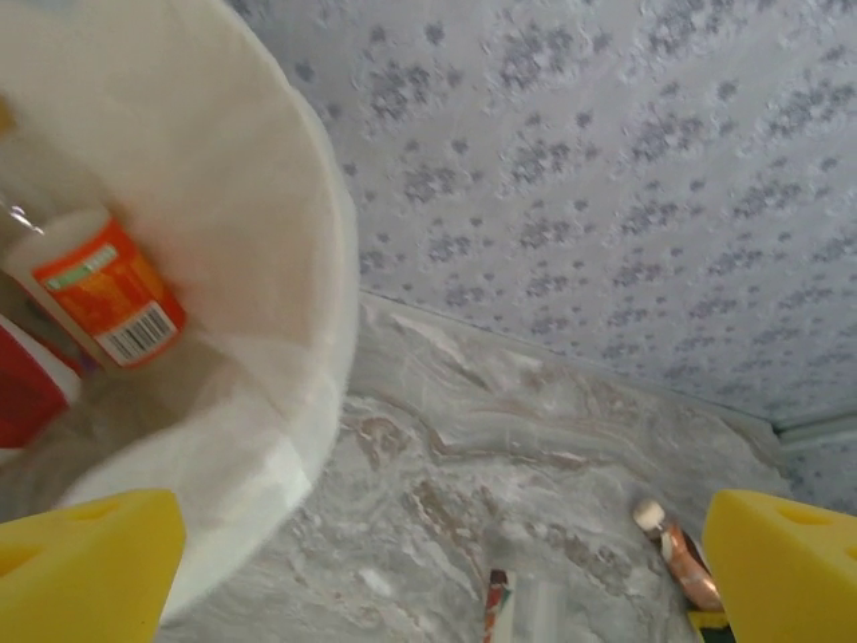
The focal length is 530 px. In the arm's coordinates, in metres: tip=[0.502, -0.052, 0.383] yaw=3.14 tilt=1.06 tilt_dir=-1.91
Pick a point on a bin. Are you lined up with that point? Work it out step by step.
Bin: at (248, 255)
Going straight down, the gripper lands at: (184, 593)
Error right in the image ≈ -0.028 m (measured in the arm's xy plane; from this camera angle, the point appears right of the landing spot)
Error up in the image ≈ 0.128 m
Image right, in the arm's axes = (cos(yaw), sin(yaw)) = (cos(3.14), sin(3.14)) = (-1.000, 0.002)
Image up, in the arm's axes = (-sin(yaw), cos(yaw)) = (-0.002, -1.000)
Move = error right * image right + error up * image up = -0.028 * (-1.000, 0.002) + 0.128 * (-0.002, -1.000) = (0.028, -0.128) m
Goal = tip + move = (0.502, -0.052) + (0.028, -0.128) = (0.530, -0.180) m
Distance to move = sqrt(0.028^2 + (-0.128)^2) = 0.131 m
Lined up (within 0.02 m)? 0.131 >= 0.02, so no
